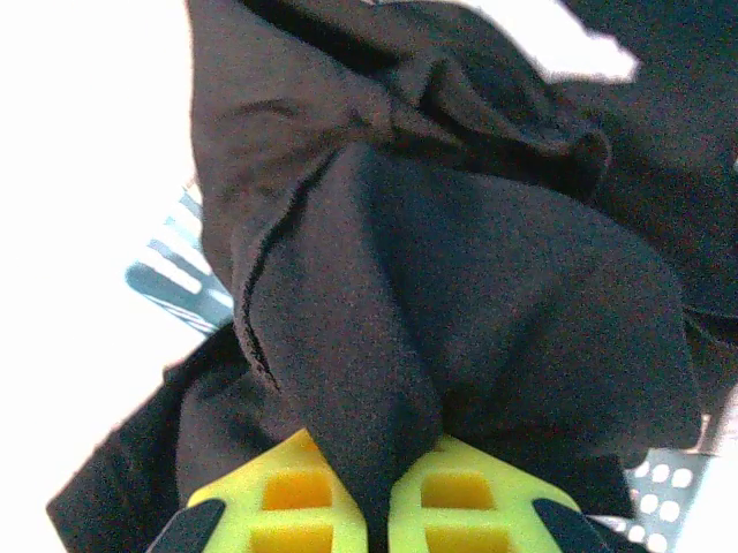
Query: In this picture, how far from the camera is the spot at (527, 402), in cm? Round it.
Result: 9 centimetres
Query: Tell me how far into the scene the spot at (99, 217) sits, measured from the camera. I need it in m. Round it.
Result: 0.34 metres
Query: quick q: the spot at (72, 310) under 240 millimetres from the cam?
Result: no
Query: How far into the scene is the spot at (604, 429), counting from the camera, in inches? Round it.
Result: 4 inches
